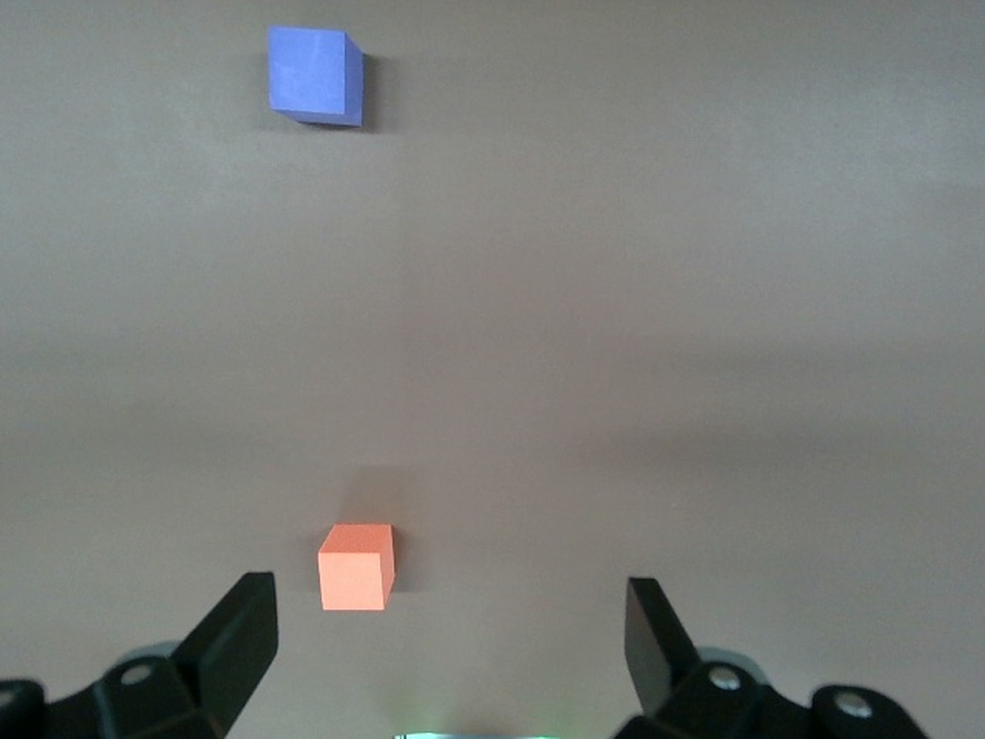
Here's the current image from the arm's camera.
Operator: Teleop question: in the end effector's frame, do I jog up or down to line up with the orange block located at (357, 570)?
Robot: Down.
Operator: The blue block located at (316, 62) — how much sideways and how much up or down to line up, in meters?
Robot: 0.126 metres left / 0.264 metres up.
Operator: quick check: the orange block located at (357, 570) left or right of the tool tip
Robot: Left.
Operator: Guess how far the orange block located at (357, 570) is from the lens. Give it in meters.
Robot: 0.569 metres.
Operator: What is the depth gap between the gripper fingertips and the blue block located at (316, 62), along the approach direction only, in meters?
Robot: 0.328 metres.
